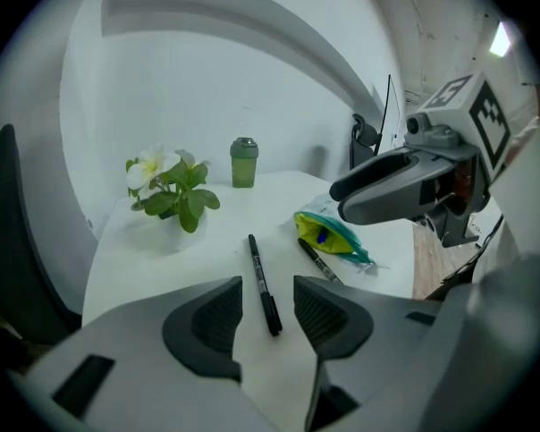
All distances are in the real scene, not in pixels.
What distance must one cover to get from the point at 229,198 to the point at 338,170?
126.6 cm

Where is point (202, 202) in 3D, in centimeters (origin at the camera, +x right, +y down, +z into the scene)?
(-7.5, -1.5, 14.1)

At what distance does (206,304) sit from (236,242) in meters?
0.161

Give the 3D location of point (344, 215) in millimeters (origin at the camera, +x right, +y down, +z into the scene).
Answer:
(63, 0, 106)

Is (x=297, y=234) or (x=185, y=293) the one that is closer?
(x=185, y=293)

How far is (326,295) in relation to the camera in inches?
2.58

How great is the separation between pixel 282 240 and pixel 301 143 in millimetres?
744

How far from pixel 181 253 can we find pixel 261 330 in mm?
151

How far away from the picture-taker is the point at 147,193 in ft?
0.370

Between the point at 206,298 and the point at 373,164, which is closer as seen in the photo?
the point at 206,298

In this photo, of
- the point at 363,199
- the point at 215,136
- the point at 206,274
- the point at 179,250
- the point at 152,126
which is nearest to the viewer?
the point at 363,199

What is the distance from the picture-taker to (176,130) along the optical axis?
1.195ft

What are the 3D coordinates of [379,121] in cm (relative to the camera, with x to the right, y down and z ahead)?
(151.1, -128.5, 130.8)

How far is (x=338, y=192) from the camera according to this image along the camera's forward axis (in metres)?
0.129

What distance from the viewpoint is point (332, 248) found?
0.211m

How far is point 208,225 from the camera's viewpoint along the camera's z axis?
9.49 inches

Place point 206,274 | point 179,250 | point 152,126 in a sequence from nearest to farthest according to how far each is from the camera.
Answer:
point 206,274 → point 179,250 → point 152,126

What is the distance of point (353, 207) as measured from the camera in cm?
9.8

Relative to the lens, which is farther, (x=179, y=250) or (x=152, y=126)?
(x=152, y=126)

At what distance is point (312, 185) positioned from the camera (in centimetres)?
52.9

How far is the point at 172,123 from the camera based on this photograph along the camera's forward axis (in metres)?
0.344

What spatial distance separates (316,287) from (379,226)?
1.161ft

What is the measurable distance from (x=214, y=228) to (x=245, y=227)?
5.8cm
